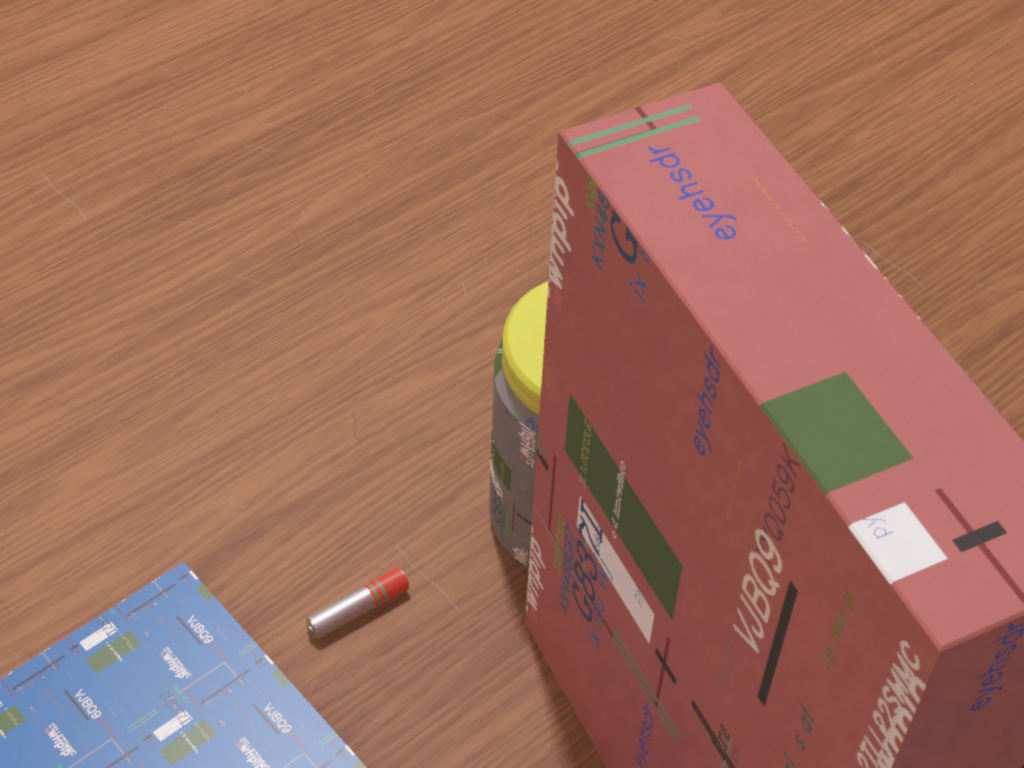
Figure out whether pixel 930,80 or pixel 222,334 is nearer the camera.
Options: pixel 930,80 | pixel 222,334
pixel 222,334
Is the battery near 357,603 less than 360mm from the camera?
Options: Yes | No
No
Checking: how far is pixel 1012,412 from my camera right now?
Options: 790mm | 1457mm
790mm
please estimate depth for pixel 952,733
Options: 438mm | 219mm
438mm
